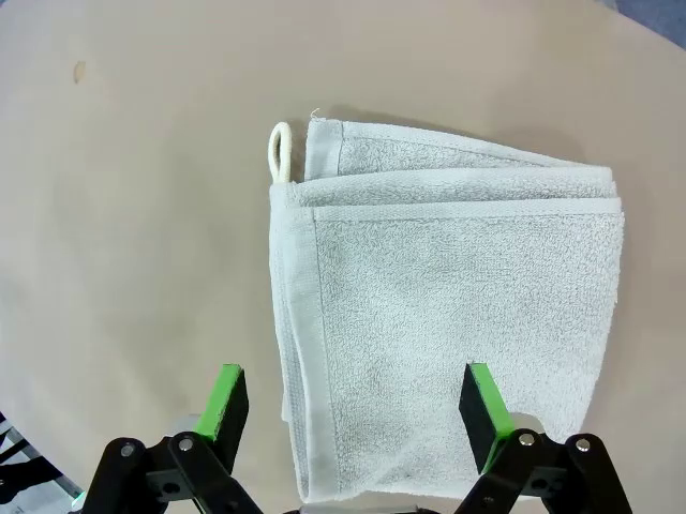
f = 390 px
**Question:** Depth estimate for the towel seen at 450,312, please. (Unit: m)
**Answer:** 0.194 m.

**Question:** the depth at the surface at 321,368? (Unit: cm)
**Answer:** 21.3 cm.

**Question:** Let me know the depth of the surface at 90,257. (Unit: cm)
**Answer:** 26.5 cm.

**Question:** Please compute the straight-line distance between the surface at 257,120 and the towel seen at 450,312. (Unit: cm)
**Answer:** 14.9 cm.

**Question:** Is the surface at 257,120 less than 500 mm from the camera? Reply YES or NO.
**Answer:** YES.

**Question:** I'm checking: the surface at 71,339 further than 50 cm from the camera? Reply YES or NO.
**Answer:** NO.

